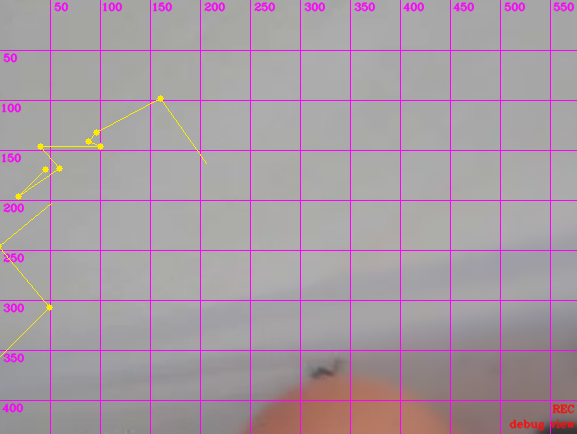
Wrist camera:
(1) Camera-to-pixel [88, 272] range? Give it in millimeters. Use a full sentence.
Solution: The z-distance from the camera to pixel [88, 272] is 209 mm.
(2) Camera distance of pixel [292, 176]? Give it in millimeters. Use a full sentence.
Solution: In this image, the depth of pixel [292, 176] is roughly 176 mm.
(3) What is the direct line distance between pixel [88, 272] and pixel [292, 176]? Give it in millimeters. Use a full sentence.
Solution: A string stretched from pixel [88, 272] to pixel [292, 176] would measure 56 mm.
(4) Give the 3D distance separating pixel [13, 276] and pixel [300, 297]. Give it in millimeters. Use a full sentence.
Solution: Pixel [13, 276] and pixel [300, 297] sit about 81 mm from each other.
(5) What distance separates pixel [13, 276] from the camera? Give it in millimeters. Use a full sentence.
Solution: In camera coordinates, pixel [13, 276] has a depth of 225 mm.
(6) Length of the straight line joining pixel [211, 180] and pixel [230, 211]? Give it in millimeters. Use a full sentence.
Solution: A straight line from pixel [211, 180] to pixel [230, 211] would be 7 mm long.
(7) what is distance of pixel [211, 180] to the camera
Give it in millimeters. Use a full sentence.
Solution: The camera is separated from pixel [211, 180] by 188 mm.
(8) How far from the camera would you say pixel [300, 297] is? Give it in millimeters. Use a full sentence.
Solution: From the lens, pixel [300, 297] is about 173 mm away.
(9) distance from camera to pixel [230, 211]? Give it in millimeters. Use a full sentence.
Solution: From the lens, pixel [230, 211] is about 185 mm away.
